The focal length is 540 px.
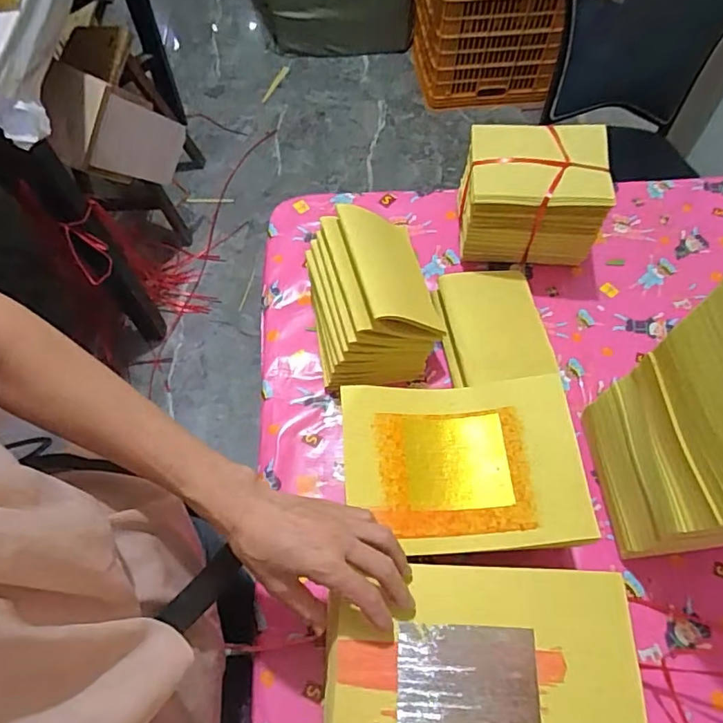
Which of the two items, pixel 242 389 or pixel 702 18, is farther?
pixel 242 389

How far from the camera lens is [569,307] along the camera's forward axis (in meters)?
0.693

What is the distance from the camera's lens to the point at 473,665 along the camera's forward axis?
0.419 m

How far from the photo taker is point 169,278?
5.283 ft

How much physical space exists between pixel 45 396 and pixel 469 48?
5.677ft

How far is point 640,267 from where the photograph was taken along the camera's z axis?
718mm

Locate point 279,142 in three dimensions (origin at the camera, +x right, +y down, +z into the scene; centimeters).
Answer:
(-27.8, -74.7, 183.2)

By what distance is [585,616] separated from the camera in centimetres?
43.4

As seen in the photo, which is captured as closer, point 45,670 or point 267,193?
point 45,670

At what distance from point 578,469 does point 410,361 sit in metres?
0.214

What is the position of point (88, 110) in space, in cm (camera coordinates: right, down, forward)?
(-61.0, -56.2, 120.8)

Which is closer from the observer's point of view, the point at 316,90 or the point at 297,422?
the point at 297,422

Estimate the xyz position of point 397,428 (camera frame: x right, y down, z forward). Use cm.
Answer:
(3.5, 6.6, 52.9)

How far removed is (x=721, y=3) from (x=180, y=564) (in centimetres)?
137.1

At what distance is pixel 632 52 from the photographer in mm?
1162

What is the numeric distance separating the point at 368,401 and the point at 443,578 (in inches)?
6.89

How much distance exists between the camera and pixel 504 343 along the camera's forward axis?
626 millimetres

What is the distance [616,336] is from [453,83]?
4.636 feet

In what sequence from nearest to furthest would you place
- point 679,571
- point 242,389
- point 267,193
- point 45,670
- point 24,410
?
point 45,670
point 24,410
point 679,571
point 242,389
point 267,193

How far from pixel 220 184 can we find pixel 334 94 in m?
0.548

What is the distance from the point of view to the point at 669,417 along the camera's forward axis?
0.471 meters

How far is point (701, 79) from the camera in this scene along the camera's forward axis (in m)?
1.180

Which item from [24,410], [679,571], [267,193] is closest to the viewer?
[24,410]
